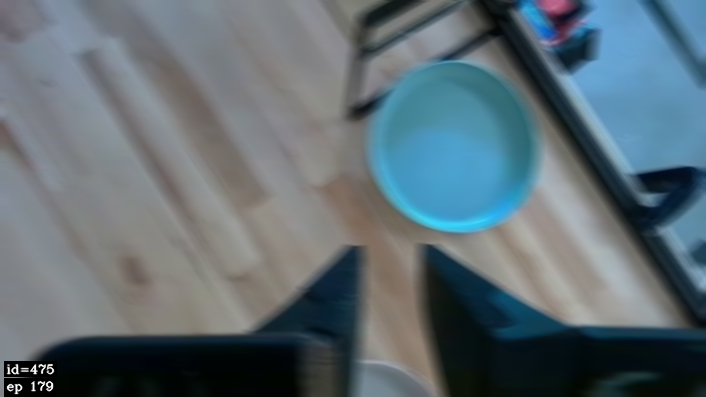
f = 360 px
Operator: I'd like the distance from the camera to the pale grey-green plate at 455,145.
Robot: ~401 mm.
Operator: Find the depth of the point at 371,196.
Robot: ~387 mm.
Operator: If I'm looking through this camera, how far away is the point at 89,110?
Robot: ~361 mm.
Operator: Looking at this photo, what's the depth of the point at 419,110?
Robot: ~399 mm.
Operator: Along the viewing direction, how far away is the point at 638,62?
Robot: ~1441 mm.
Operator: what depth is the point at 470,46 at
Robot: ~415 mm.
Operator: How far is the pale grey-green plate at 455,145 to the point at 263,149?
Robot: ~210 mm.
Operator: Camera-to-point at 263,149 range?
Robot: ~379 mm.
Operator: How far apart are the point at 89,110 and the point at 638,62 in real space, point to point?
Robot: ~1834 mm.
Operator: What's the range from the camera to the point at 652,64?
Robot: ~1448 mm.
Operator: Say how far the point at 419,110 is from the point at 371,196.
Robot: ~111 mm.
